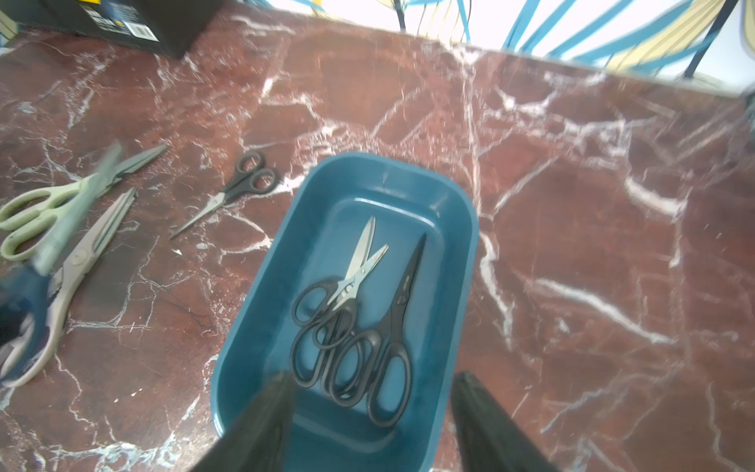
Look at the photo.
How far is the black scissors at pixel 389,328 displaced sideways from the gripper fingers?
Right: 1.6 cm.
How far is it, along the gripper's heading, from the fingertips to the black scissors at pixel 389,328?
12.8 cm.
